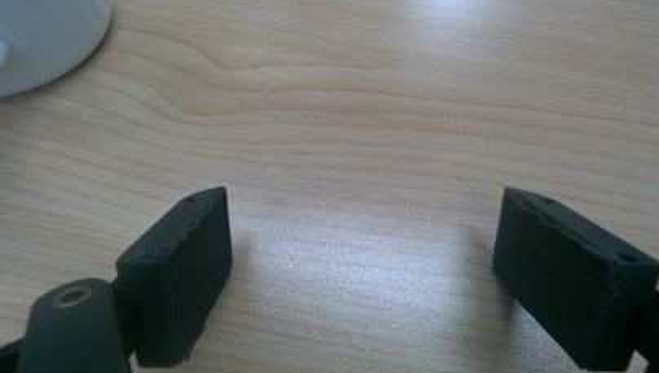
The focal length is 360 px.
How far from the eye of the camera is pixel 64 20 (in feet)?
0.42

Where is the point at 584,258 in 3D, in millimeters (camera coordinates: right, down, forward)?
(45, 13, 62)

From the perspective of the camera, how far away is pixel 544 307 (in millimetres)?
73

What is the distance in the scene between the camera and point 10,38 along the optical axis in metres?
0.12

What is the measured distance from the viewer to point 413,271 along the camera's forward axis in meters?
0.10

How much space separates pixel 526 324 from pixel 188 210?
0.305 ft

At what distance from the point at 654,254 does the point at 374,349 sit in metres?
0.09

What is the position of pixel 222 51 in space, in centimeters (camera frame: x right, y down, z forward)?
(-4.5, -5.7, 14.9)

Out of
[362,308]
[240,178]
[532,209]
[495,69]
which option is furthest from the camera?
[495,69]

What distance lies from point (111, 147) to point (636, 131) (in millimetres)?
189

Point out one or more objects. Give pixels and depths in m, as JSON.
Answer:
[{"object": "white mug", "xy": [36, 35], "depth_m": 0.124}]

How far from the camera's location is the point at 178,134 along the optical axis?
0.13 m

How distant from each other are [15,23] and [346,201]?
0.12 meters

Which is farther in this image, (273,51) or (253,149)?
(273,51)

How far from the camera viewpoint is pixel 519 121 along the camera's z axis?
0.13 meters

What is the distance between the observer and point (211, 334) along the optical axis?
0.10 m

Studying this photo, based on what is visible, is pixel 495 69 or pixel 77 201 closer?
pixel 77 201

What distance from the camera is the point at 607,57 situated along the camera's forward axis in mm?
146
